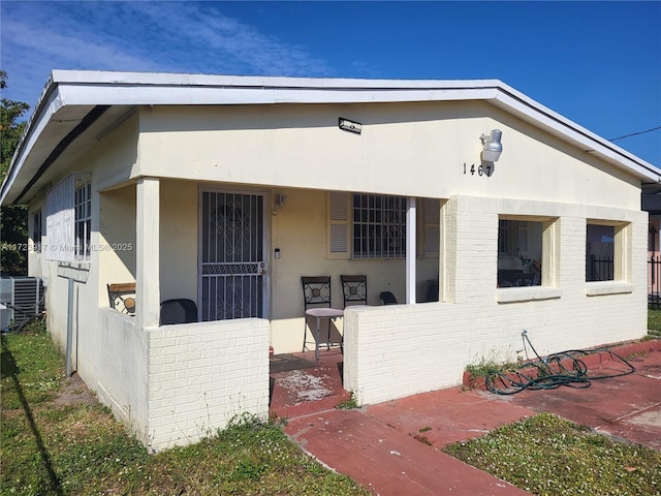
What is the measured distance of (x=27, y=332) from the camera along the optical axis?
10.8 meters

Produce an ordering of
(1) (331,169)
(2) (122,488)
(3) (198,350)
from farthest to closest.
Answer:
(1) (331,169)
(3) (198,350)
(2) (122,488)

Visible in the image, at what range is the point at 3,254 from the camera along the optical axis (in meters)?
16.8

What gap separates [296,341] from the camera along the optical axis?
299 inches

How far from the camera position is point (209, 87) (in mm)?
4434

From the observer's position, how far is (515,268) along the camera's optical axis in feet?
36.5

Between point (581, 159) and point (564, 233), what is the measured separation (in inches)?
55.5

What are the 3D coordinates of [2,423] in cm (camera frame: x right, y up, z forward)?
(-349, -186, 532)

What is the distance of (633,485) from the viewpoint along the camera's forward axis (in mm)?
3895

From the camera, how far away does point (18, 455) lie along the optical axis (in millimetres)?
4445

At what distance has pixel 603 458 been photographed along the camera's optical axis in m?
4.39

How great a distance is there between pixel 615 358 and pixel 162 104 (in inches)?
315

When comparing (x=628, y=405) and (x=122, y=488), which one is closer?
(x=122, y=488)

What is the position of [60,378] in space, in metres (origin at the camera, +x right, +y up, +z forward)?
(-3.77, -1.83, 7.00)

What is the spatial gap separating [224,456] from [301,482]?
2.65ft

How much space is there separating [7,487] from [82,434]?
985 millimetres

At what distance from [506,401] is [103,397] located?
4711 mm

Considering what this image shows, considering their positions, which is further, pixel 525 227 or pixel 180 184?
pixel 525 227

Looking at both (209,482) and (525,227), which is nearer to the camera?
(209,482)

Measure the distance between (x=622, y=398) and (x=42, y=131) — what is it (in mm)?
7352

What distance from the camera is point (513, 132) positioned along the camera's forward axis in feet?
24.3

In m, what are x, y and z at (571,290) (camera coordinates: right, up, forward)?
(3.93, -0.70, 8.16)

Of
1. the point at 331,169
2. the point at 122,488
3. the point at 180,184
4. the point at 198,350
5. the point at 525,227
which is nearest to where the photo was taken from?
the point at 122,488
